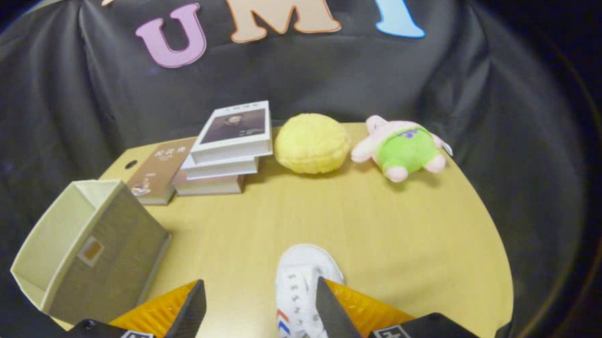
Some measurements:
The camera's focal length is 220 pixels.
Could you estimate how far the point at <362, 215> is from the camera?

Around 380 mm

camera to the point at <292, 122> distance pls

Around 520 mm

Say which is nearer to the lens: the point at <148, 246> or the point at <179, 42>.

The point at <148, 246>

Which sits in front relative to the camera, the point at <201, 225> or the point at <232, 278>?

The point at <232, 278>

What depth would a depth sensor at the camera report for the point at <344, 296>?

Around 108 mm

